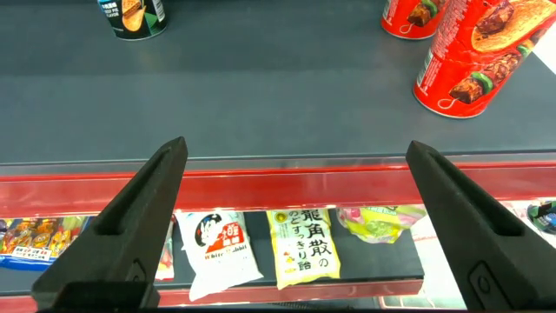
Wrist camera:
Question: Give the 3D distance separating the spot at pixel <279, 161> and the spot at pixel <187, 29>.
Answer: ~22.9 cm.

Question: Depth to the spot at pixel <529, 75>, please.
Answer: ~27.6 cm.

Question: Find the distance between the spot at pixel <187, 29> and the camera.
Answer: ~34.1 cm.

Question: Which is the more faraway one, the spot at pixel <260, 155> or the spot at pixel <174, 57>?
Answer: The spot at pixel <174, 57>.

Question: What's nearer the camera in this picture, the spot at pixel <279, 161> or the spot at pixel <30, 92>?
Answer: The spot at pixel <279, 161>.

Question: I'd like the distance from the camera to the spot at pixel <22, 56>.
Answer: ~31.2 cm.

